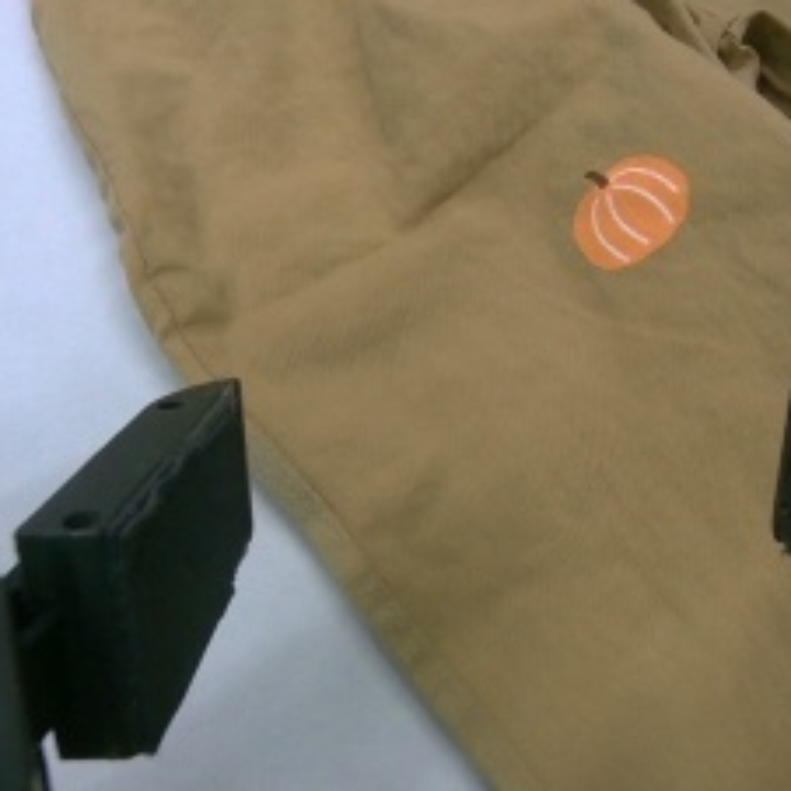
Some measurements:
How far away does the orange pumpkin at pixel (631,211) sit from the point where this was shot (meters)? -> approximately 0.19 meters
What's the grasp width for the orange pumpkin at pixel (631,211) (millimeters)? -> approximately 26 millimeters
